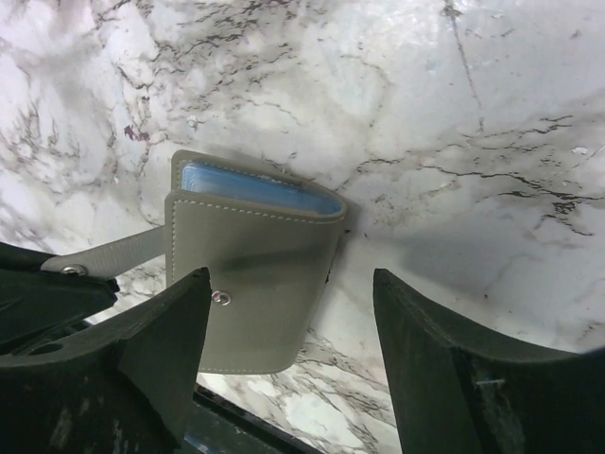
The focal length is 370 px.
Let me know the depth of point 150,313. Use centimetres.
9.8 cm

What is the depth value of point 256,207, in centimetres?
14.3 cm

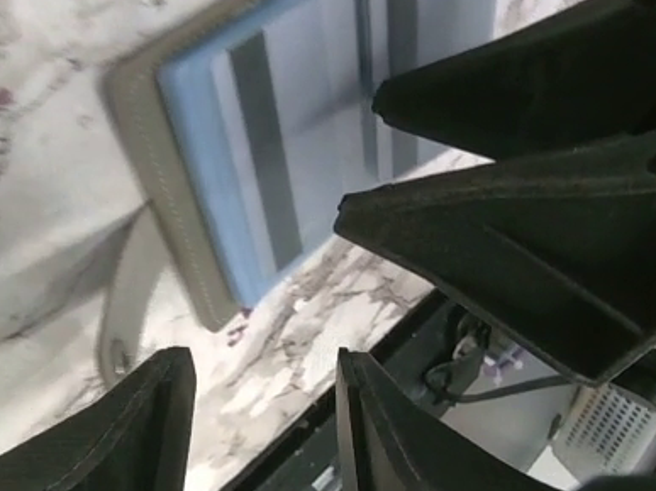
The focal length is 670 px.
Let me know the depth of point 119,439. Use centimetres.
8.8 cm

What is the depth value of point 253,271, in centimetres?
22.1 cm

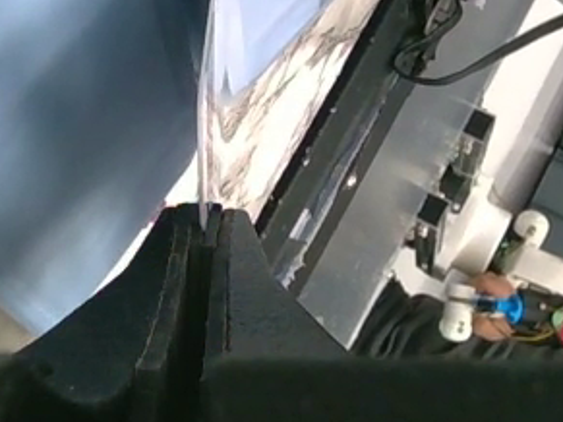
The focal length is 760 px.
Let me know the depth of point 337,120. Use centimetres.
35.3 cm

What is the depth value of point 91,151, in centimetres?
13.7 cm

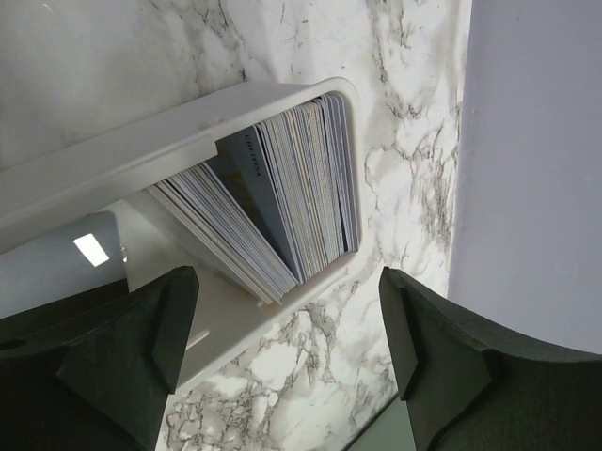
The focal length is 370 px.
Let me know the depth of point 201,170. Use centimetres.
12.0 cm

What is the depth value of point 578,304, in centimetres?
36.6 cm

